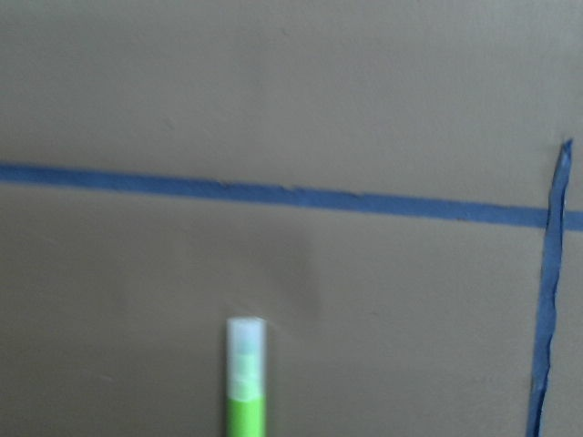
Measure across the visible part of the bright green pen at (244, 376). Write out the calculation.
Physical size ≈ 2.0 cm
Opposite edges: (225, 376), (266, 376)
Apparent size = 266 - 225 = 41 px
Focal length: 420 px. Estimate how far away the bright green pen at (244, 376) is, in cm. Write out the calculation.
Distance from the camera = focal length * physical size / apparent size = 420 * 2.0 / 41 = 20.5 cm
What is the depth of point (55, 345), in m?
0.208
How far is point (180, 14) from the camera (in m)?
0.207
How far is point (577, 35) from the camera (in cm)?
21.0
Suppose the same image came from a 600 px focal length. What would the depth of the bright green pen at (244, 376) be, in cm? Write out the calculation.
Distance from the camera = focal length * physical size / apparent size = 600 * 2.0 / 41 = 29.3 cm
